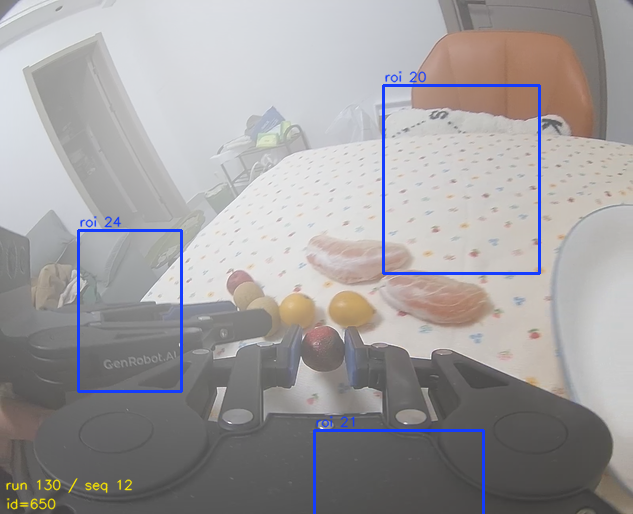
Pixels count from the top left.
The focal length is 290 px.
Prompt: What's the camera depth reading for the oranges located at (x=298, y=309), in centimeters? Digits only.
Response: 19.5

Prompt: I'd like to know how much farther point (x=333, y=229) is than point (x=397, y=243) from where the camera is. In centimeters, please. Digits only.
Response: 5.6

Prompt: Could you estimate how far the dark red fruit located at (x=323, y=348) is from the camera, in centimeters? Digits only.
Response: 12.3

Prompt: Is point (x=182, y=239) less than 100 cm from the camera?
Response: No.

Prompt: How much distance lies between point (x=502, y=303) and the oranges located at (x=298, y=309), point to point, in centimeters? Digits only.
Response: 13.5

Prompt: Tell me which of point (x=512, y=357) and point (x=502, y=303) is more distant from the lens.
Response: point (x=502, y=303)

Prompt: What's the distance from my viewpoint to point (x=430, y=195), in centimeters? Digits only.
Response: 27.5

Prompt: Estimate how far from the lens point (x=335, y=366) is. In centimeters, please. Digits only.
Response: 12.6

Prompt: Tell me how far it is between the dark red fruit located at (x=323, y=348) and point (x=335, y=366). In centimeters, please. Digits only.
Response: 1.1

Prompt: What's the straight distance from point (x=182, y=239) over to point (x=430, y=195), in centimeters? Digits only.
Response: 228.1

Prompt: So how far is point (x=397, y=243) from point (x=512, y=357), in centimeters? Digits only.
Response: 12.4

